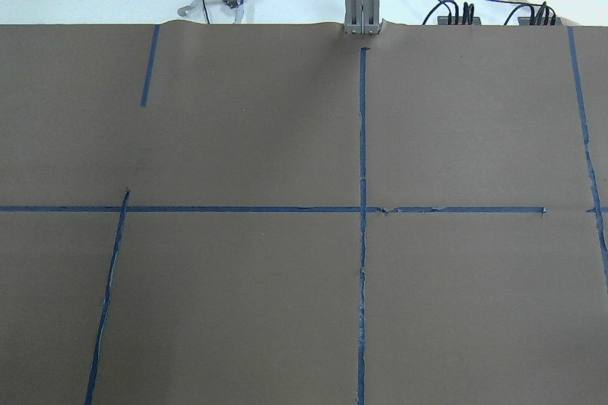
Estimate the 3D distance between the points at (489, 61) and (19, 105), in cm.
87.9
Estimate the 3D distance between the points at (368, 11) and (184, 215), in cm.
50.7
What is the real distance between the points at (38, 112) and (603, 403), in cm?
109.0
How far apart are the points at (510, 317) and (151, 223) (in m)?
0.611
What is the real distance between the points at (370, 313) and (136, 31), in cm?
73.3
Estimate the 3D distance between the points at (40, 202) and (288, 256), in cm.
43.7
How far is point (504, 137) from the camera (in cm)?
95.0
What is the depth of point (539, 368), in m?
0.806
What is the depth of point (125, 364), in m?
0.800
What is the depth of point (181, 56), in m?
1.000
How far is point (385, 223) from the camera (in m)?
0.889
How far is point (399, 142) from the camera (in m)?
0.945
